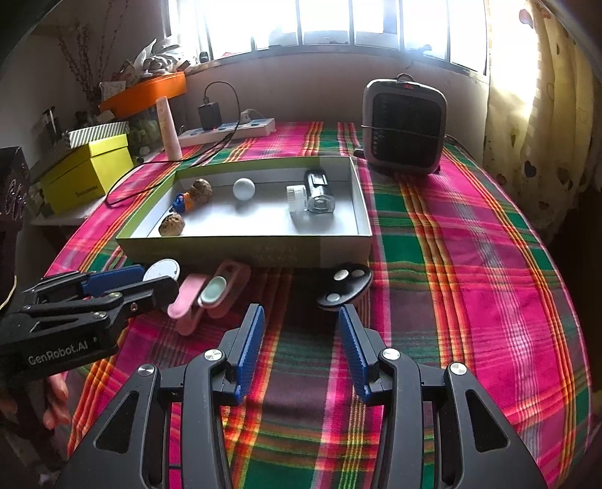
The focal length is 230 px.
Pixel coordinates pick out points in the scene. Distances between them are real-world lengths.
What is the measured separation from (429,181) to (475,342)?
23.9 cm

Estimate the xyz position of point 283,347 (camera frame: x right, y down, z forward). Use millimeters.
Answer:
(-10, 63, 143)

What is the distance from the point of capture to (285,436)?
0.331 feet

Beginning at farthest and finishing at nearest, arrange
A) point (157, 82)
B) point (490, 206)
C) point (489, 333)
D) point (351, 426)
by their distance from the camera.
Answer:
point (157, 82) → point (490, 206) → point (489, 333) → point (351, 426)

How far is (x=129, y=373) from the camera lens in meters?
0.124

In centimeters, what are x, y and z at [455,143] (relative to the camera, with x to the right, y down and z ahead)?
(39.5, -27.5, 43.6)

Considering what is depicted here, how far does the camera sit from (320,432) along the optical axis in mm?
102

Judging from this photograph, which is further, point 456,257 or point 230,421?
point 456,257

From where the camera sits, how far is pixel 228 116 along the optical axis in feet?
1.969

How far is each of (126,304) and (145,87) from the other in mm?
616

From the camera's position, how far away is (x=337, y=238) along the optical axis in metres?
0.160

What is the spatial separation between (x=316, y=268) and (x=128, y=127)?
0.635 meters

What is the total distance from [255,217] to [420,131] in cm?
23.8

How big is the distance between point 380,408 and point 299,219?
7.15 inches

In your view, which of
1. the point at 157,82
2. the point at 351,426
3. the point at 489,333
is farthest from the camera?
the point at 157,82

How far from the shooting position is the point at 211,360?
0.074 metres

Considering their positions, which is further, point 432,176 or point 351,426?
point 432,176

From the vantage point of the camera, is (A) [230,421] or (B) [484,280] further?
(B) [484,280]

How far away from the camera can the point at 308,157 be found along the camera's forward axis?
263mm

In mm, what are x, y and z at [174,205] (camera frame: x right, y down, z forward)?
(-150, -56, 248)

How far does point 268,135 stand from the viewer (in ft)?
1.489

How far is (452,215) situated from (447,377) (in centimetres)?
22.7

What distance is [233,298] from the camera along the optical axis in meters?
0.165
